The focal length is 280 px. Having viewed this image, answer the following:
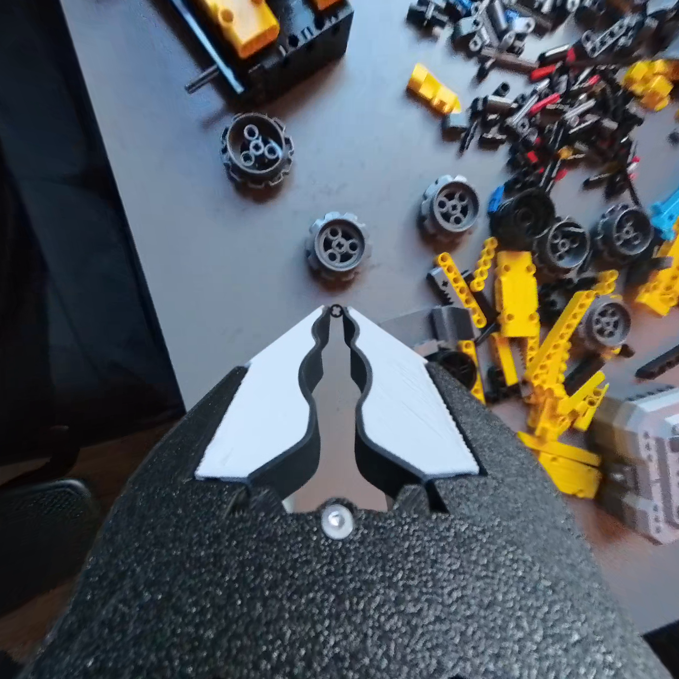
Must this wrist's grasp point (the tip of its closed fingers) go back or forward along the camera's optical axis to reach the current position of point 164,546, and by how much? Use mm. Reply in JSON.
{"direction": "back", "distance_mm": 102}

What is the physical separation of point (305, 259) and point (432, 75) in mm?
136

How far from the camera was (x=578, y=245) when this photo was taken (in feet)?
0.622

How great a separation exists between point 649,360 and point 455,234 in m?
0.189

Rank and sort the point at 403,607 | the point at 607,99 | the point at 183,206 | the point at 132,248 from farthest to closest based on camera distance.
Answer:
1. the point at 132,248
2. the point at 607,99
3. the point at 183,206
4. the point at 403,607

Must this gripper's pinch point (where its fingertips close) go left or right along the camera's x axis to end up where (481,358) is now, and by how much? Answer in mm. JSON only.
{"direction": "right", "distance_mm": 100}

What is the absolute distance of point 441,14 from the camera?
6.71 inches

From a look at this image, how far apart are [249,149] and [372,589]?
0.189 meters

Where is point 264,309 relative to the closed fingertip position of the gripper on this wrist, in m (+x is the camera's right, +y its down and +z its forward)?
(-0.046, -0.004, 0.024)

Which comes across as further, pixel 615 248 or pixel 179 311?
pixel 615 248

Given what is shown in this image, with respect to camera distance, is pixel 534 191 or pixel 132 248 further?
pixel 132 248

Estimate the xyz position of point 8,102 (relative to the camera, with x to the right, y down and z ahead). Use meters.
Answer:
(-0.249, -0.178, 0.214)

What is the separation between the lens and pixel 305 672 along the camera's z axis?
3.7 cm

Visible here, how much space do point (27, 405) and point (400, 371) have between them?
0.328 meters

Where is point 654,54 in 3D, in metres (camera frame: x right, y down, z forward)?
(0.214, -0.193, 0.194)

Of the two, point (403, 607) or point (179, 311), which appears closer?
point (403, 607)

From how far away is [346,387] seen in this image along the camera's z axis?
0.188m

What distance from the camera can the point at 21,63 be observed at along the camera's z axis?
21.7cm

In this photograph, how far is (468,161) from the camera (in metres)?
0.185

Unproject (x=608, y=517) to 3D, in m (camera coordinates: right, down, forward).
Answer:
(0.213, 0.141, 0.226)

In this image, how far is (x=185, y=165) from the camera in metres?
0.163

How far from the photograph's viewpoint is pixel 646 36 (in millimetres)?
183

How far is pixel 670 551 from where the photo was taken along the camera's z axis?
0.237 meters

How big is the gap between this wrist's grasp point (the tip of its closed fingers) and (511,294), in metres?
0.117

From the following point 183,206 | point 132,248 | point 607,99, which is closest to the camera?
point 183,206

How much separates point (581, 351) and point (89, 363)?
393 millimetres

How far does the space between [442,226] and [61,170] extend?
0.988 feet
